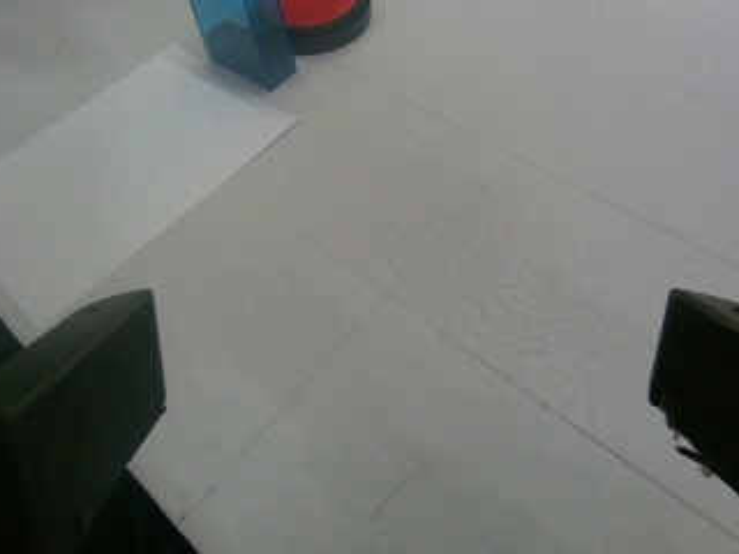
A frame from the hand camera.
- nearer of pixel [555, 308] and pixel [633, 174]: pixel [555, 308]
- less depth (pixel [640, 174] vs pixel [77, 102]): pixel [640, 174]
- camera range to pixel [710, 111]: 0.24 metres
